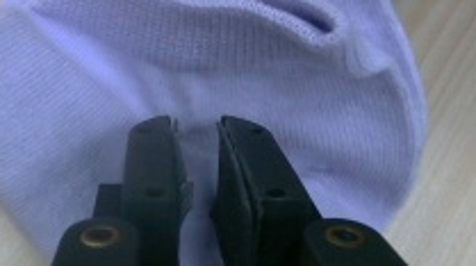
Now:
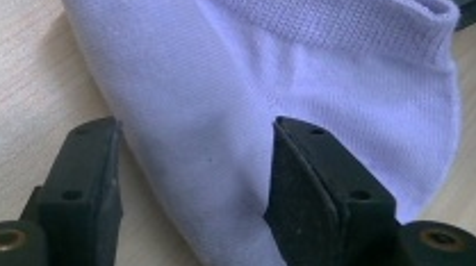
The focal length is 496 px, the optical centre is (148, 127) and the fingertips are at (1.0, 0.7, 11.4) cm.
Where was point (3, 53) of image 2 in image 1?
out of view
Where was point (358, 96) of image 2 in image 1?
[282, 109]
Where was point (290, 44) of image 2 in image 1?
[178, 74]
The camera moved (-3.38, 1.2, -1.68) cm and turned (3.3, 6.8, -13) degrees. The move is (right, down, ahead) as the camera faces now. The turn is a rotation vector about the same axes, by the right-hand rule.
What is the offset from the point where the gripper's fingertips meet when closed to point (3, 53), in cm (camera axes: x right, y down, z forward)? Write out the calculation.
In image 1: out of view, so can't triangulate
Depth ≈ 12.0 cm
Right of the camera = (x - centre x) · depth / focal length = (3 - 148) · 12.0 / 496 = -3.5 cm
Down from the camera = (y - centre y) · depth / focal length = (53 - 127) · 12.0 / 496 = -1.8 cm
Offset = (right, down, depth) - fingertips = (-3.5, -1.8, 12.0) - (1.0, 0.7, 11.4) = (-4.5, -2.5, 0.6) cm
Would the fingertips close on that exact spot? no
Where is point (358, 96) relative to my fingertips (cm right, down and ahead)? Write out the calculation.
In image 1: (282, 109)
Lens distortion: small
With the camera's turn undone = (282, 109) rotated by (-3.3, -6.8, 13) degrees = (219, 161)
Shift in x = 219 - 358 = -139 px
Pixels from centre = 219 - 148 = 71 px
Depth = (focal length · move right - pixels from centre · move ahead) / shift = (496 · (-3.38) - 71 · (-1.68)) / (-139) = (-1676.48 - (-119.28)) / (-139) = -1557.2 / (-139) = 11.2 cm
Right of the camera = (x - centre x) · depth / focal length = (358 - 148) · 11.2 / 496 = 4.7 cm
Down from the camera = (y - centre y) · depth / focal length = (96 - 127) · 11.2 / 496 = -0.7 cm
Offset = (right, down, depth) - fingertips = (4.7, -0.7, 11.2) - (1.0, 0.7, 11.4) = (3.7, -1.4, -0.2) cm
Would the fingertips close on that exact spot? maybe
